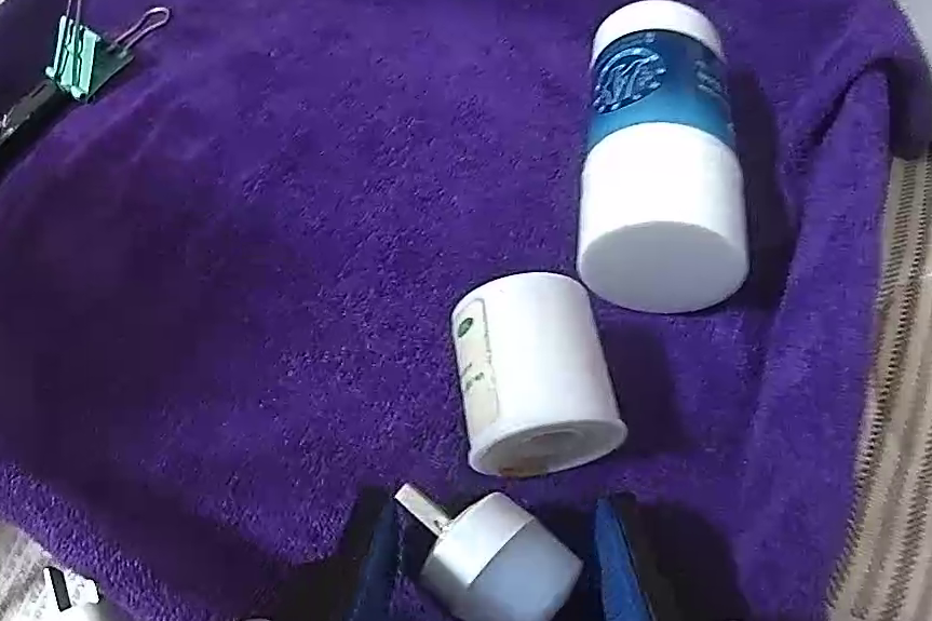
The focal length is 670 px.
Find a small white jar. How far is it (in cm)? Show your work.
Location: (539, 373)
Edge pixels: (461, 394), (604, 354)
Apparent span = sqrt((604 - 461)^2 + (394 - 354)^2) = 148 px
Actual span: about 2.7 cm
Depth = focal length * actual span / apparent span = 670 * 2.7 / 148 = 12.2 cm
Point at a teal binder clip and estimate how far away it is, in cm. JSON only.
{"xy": [86, 51], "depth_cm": 19.7}
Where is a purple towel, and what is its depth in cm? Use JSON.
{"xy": [321, 213], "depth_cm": 17.0}
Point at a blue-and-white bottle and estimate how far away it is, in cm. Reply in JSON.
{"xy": [662, 158], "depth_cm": 12.7}
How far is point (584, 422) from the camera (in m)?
0.113
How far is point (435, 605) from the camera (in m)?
0.125
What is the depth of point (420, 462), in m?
0.138
